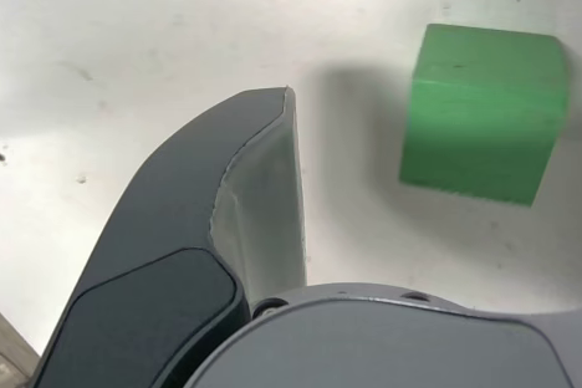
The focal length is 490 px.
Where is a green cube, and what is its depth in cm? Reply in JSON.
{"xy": [485, 111], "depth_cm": 13.6}
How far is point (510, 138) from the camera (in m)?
0.137
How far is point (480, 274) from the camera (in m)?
0.221
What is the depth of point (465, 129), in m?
0.141
